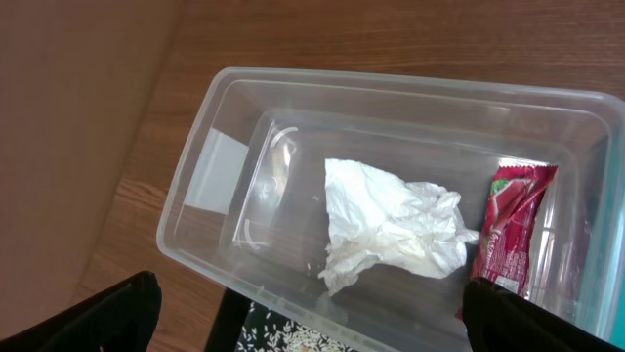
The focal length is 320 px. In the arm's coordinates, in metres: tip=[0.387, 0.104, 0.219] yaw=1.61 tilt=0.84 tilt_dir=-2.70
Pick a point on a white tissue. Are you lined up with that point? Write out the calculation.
White tissue: pixel (397, 228)
Spot straight below the gripper: (407, 280)
Offset right in the image: about 0.000 m
Offset up in the image: about 0.043 m
Image right, in the arm's axes = (cos(yaw), sin(yaw)) = (cos(1.61), sin(1.61)) = (-0.039, 0.999)
Image up, in the arm's axes = (-sin(yaw), cos(yaw)) = (-0.999, -0.039)
Move = offset right * image right + offset up * image up = 0.000 * (-0.039, 0.999) + 0.043 * (-0.999, -0.039) = (-0.043, -0.002) m
Goal = tip + move = (0.387, 0.104) + (-0.043, -0.002) = (0.344, 0.102) m
Distance to move = sqrt((-0.043)^2 + (-0.002)^2) = 0.043 m
Lined up (within 0.02 m)? 0.043 >= 0.02, so no
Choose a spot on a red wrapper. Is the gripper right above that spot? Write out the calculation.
Red wrapper: pixel (520, 181)
Spot straight below the gripper: (407, 280)
Offset right in the image: about 0.098 m
Offset up in the image: about 0.077 m
Image right, in the arm's axes = (cos(yaw), sin(yaw)) = (cos(1.61), sin(1.61)) = (-0.039, 0.999)
Image up, in the arm's axes = (-sin(yaw), cos(yaw)) = (-0.999, -0.039)
Move = offset right * image right + offset up * image up = 0.098 * (-0.039, 0.999) + 0.077 * (-0.999, -0.039) = (-0.081, 0.095) m
Goal = tip + move = (0.387, 0.104) + (-0.081, 0.095) = (0.306, 0.199) m
Distance to move = sqrt((-0.081)^2 + 0.095^2) = 0.125 m
Lined up (within 0.02 m)? 0.125 >= 0.02, so no
